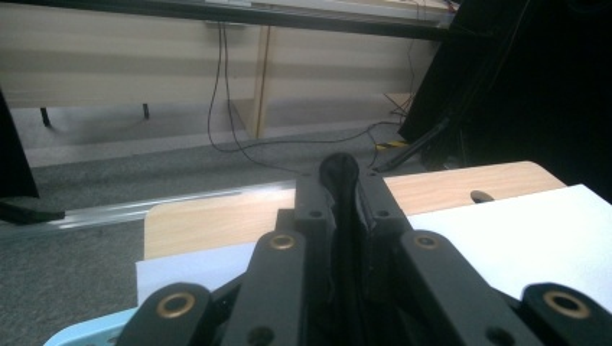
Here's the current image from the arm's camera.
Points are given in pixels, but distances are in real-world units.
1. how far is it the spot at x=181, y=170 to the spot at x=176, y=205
101 cm
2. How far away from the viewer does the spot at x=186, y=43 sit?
Its depth is about 119 cm.
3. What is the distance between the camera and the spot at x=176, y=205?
The spot at x=176, y=205 sits about 42 cm away.
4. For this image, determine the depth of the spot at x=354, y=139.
The depth is 184 cm.
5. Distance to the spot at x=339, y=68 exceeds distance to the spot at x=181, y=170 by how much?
22 cm behind.
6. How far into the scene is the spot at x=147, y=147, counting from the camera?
Close to 142 cm.
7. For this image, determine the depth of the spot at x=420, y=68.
The spot at x=420, y=68 sits about 177 cm away.
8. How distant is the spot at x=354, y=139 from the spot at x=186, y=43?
I'd say 103 cm.
